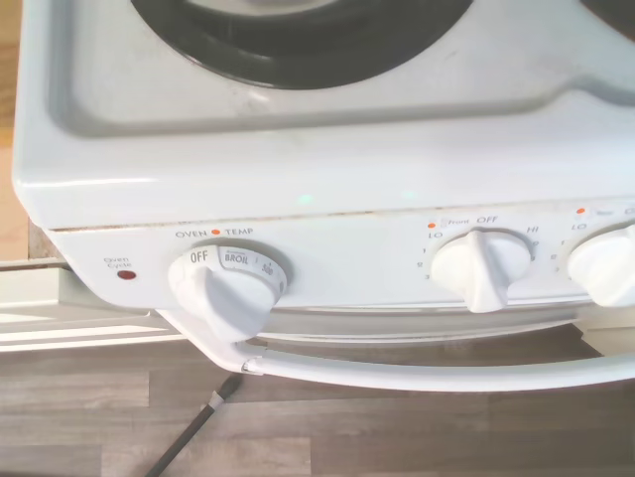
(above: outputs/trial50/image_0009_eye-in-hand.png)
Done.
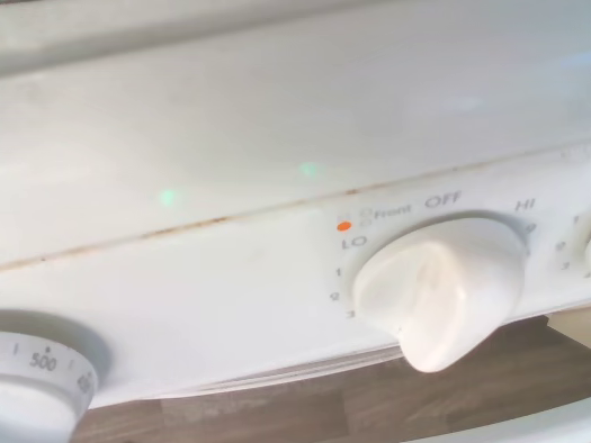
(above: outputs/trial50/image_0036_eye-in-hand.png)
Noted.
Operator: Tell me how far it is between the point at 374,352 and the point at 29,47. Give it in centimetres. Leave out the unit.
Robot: 15.0
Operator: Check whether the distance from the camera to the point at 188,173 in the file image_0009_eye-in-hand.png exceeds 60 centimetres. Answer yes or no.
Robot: No
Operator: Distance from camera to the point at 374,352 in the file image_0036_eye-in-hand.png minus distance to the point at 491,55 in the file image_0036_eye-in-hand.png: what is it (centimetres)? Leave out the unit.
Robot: 9.1
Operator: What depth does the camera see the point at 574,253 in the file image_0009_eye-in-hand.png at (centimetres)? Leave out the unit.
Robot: 30.2
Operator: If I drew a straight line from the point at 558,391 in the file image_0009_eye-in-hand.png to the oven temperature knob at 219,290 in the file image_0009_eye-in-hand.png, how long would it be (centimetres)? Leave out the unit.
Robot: 102.6
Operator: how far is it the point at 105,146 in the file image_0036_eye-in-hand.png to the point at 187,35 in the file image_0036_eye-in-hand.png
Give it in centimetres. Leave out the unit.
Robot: 3.3
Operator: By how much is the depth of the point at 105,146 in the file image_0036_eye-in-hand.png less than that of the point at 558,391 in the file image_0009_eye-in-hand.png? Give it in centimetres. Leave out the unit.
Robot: 100.6
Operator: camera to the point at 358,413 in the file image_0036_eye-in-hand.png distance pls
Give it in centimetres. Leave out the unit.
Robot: 105.5
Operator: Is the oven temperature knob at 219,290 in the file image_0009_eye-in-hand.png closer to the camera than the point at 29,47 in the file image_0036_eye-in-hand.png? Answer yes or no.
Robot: No
